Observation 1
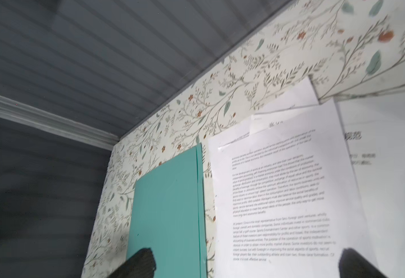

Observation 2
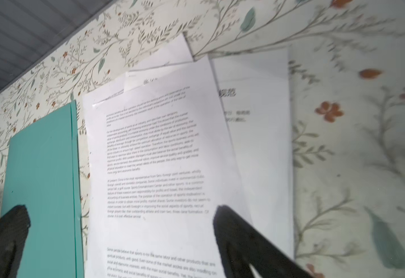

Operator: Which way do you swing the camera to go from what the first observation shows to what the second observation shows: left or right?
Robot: right
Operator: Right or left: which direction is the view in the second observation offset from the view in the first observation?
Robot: right
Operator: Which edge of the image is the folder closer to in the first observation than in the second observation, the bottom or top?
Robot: bottom
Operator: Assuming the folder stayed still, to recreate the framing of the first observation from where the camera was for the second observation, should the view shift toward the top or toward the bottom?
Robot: toward the top
